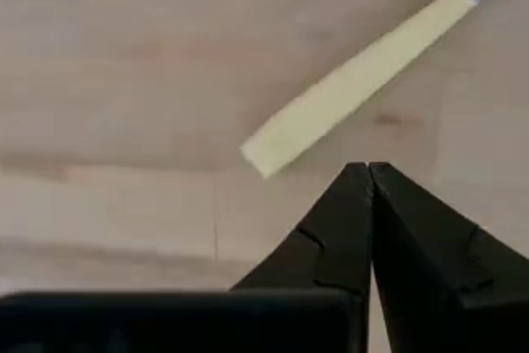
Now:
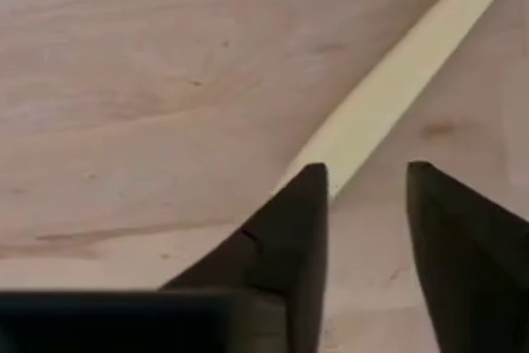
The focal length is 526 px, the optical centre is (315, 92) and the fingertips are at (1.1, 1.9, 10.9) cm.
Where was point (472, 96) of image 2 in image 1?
[419, 97]
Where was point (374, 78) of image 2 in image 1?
[347, 67]
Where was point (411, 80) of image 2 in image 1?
[376, 74]
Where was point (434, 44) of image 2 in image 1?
[401, 49]
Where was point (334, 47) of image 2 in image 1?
[321, 35]
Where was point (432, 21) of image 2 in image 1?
[404, 31]
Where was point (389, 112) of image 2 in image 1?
[352, 97]
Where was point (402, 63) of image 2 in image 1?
[372, 59]
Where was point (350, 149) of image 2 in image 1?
[313, 122]
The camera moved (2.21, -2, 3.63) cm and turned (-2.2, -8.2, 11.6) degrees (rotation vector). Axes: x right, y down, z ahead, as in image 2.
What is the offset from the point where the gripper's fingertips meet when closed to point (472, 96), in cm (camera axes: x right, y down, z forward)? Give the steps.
Match in image 1: (419, 97)
Lens distortion: small
With the camera's turn undone = (419, 97) rotated by (2.2, 8.2, -11.6) degrees = (496, 47)
Disparity in y = 47 − 96 = -49 px
Pixels from centre = 47 − 92 = -45 px
Depth = (focal length × move down − pixels from centre × move ahead) / disparity = (526 × (-2) − (-45) × 3.63) / (-49) = (-1052 − (-163.35)) / (-49) = -888.65 / (-49) = 18.1 cm
Right of the camera = (x − centre x) × depth / focal length = (472 − 315) × 18.1 / 526 = 5.4 cm
Down from the camera = (y − centre y) × depth / focal length = (96 − 92) × 18.1 / 526 = 0.1 cm
From the fingertips = (right, down, depth) − fingertips = (5.4, 0.1, 18.1) − (1.1, 1.9, 10.9) = (4.3, -1.8, 7.2) cm
Is that point where the fingertips would close? no
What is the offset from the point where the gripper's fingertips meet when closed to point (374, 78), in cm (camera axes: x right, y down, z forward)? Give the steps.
Match in image 1: (347, 67)
Lens distortion: small
With the camera's turn undone = (347, 67) rotated by (2.2, 8.2, -11.6) degrees = (416, 32)
Disparity in y = 32 − 78 = -46 px
Pixels from centre = 32 − 92 = -60 px
Depth = (focal length × move down − pixels from centre × move ahead) / disparity = (526 × (-2) − (-60) × 3.63) / (-46) = (-1052 − (-217.8)) / (-46) = -834.2 / (-46) = 18.1 cm
Right of the camera = (x − centre x) × depth / focal length = (374 − 315) × 18.1 / 526 = 2.0 cm
Down from the camera = (y − centre y) × depth / focal length = (78 − 92) × 18.1 / 526 = -0.5 cm
From the fingertips = (right, down, depth) − fingertips = (2.0, -0.5, 18.1) − (1.1, 1.9, 10.9) = (0.9, -2.4, 7.2) cm
Is that point where the fingertips would close? no
